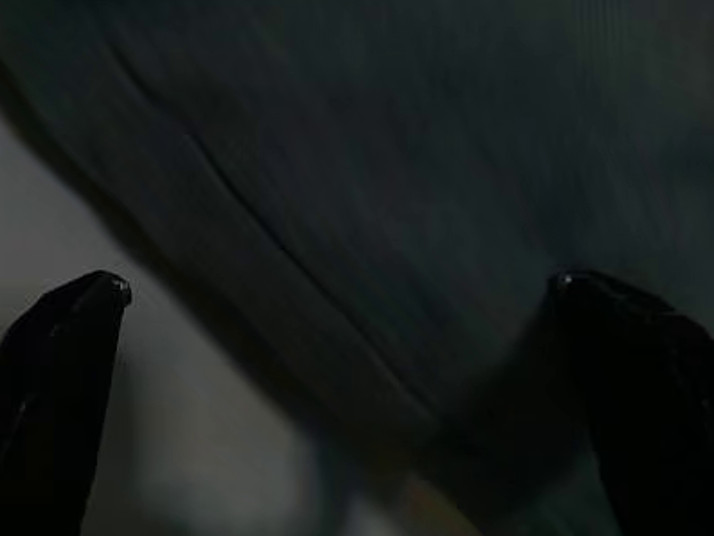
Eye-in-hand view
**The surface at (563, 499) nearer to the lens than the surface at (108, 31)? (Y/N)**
N

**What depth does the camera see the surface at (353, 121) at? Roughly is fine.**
11 cm

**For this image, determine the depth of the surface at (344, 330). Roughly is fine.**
11 cm

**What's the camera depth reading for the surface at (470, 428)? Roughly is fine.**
12 cm

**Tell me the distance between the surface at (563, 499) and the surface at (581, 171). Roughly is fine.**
5 cm

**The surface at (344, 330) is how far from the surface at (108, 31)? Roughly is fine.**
6 cm

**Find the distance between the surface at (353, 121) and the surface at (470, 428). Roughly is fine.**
5 cm

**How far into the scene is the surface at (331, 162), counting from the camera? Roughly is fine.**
11 cm

